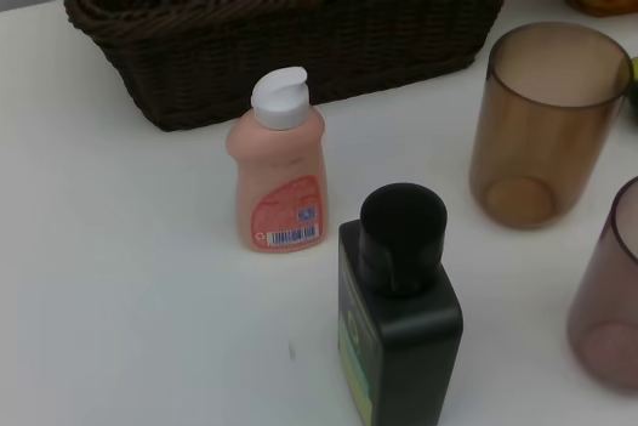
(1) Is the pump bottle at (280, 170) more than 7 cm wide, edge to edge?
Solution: no
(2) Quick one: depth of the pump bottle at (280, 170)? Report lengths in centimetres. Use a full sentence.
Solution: The pump bottle at (280, 170) has a depth from the camera of 40 cm.
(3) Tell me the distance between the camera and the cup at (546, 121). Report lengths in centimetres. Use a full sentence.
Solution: Seen from the camera, the cup at (546, 121) lies at a depth of 37 cm.
